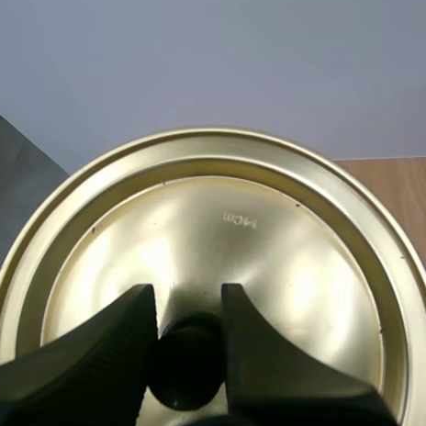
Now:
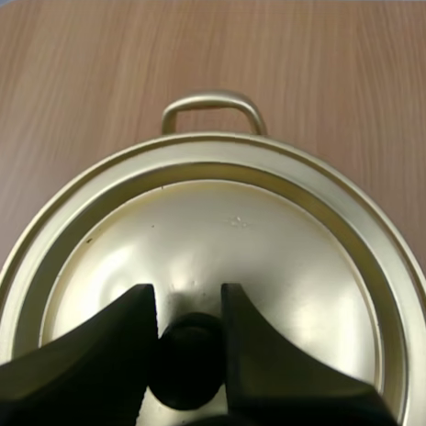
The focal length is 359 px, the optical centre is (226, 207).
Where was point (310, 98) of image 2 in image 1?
hidden
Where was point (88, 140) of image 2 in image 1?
hidden
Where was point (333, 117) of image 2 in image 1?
hidden
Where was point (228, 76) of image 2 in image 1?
hidden
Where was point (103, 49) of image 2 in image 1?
hidden
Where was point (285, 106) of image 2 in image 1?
hidden
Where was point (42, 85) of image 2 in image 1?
hidden
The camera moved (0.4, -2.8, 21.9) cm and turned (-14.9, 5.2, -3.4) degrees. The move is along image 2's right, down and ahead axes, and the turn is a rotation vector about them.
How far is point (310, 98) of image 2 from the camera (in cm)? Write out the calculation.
In image 1: hidden, so can't triangulate
Depth ≈ 26.0 cm
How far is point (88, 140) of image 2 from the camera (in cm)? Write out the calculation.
In image 1: hidden, so can't triangulate
Depth ≈ 27.4 cm
